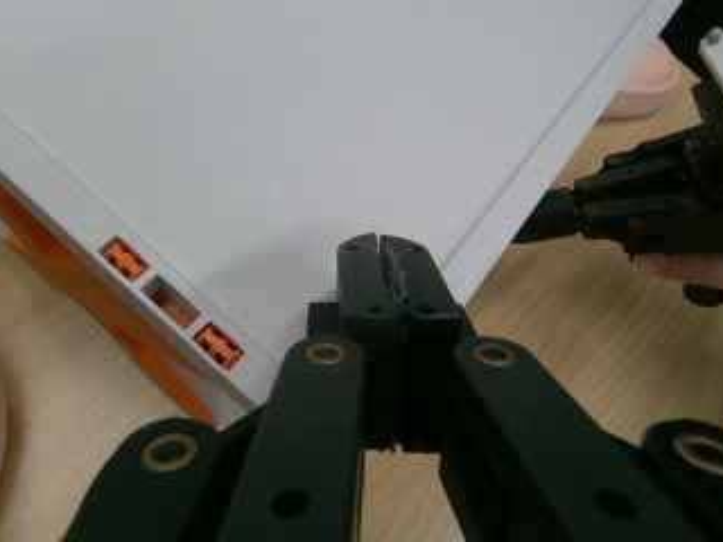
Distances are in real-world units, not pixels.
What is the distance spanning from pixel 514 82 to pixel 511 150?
0.083 ft

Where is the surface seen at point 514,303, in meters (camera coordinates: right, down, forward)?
(0.100, 0.022, 0.330)

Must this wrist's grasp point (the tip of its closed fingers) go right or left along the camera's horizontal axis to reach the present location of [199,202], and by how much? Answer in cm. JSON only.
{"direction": "left", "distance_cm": 3.9}

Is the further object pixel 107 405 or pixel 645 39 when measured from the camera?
pixel 107 405

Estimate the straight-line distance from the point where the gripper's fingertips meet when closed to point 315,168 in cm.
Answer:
3.2

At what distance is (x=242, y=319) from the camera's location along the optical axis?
0.325 feet

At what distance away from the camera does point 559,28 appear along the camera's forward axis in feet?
0.541

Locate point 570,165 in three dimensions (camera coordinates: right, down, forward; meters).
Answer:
(0.163, -0.082, 0.395)

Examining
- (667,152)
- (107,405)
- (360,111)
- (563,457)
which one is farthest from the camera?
(667,152)

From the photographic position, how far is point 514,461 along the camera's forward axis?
0.056 metres

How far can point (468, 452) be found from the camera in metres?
0.076

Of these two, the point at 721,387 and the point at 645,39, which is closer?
the point at 645,39

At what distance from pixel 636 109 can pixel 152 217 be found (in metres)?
0.447

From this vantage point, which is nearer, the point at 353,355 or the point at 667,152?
the point at 353,355

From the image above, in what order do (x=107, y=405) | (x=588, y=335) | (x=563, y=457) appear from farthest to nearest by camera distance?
1. (x=588, y=335)
2. (x=107, y=405)
3. (x=563, y=457)

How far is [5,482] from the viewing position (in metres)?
0.213

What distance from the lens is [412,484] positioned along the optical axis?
26.7 centimetres

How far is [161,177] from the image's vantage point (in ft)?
0.353

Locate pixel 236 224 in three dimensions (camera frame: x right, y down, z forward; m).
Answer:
(-0.028, -0.010, 0.109)

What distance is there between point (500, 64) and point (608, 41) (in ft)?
0.154

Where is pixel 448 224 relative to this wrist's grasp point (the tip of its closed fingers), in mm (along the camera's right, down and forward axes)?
(19, -14, 13)

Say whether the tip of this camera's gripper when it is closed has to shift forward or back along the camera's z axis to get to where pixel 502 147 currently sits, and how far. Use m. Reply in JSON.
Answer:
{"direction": "forward", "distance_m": 0.027}

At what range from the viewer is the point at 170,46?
0.120 meters

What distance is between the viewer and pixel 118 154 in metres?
0.106

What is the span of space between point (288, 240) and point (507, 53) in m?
0.098
